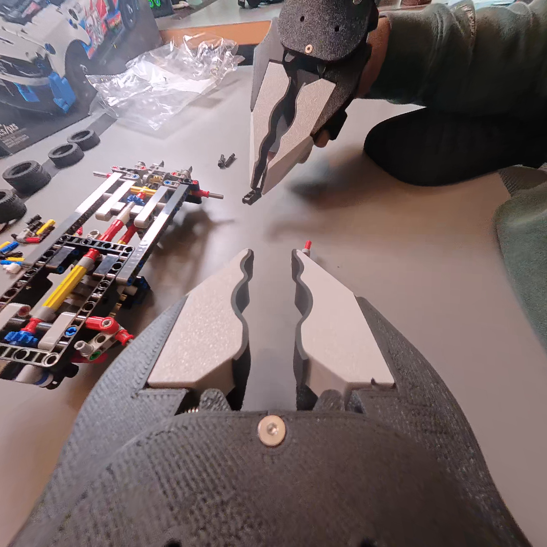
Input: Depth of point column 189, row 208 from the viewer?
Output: 0.263 m.
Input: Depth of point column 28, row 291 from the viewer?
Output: 0.148 m.
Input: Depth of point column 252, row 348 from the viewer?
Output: 0.168 m.
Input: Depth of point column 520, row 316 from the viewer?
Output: 0.161 m.
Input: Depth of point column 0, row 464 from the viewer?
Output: 0.142 m.
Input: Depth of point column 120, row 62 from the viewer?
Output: 0.452 m.
